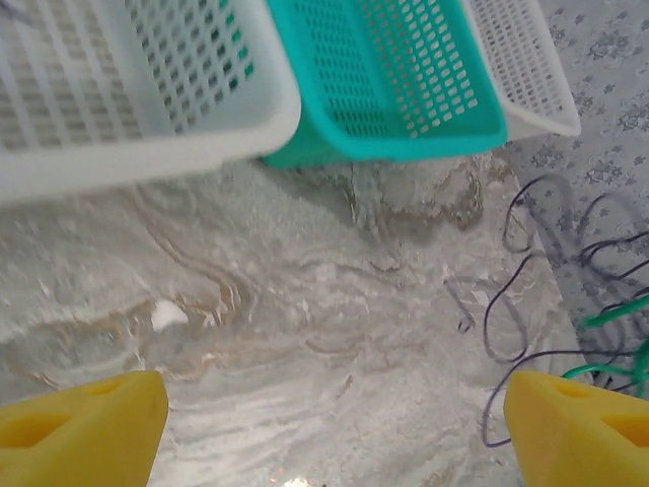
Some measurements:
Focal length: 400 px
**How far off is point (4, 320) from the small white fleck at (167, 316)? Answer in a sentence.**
The distance of the small white fleck at (167, 316) from point (4, 320) is about 7.9 cm.

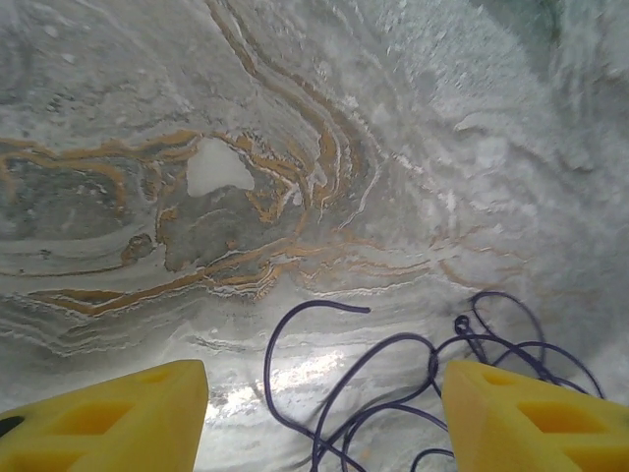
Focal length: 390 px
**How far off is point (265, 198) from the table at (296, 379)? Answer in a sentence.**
The distance of the table at (296, 379) from point (265, 198) is about 6.6 cm.

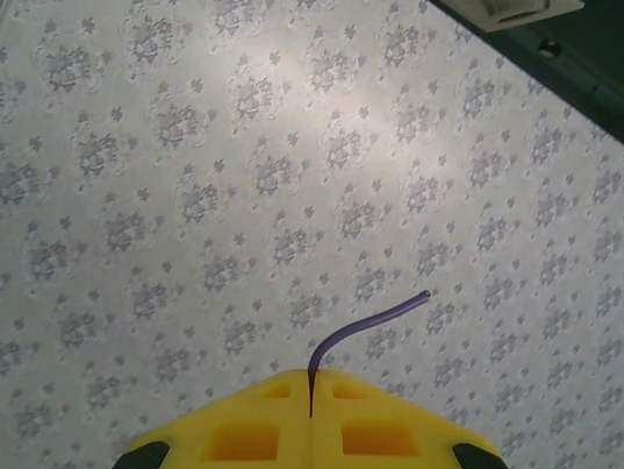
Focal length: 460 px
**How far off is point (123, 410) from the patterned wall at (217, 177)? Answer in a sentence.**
The distance of the patterned wall at (217, 177) from point (123, 410) is about 31.0 cm.

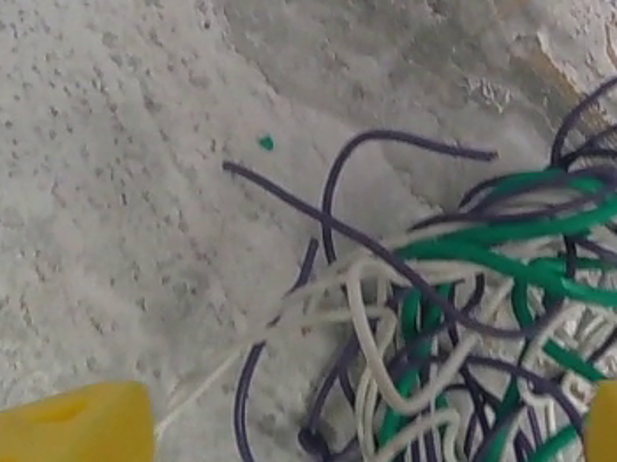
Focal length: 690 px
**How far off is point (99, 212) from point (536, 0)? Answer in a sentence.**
The distance of point (536, 0) from point (99, 212) is about 11.1 cm.

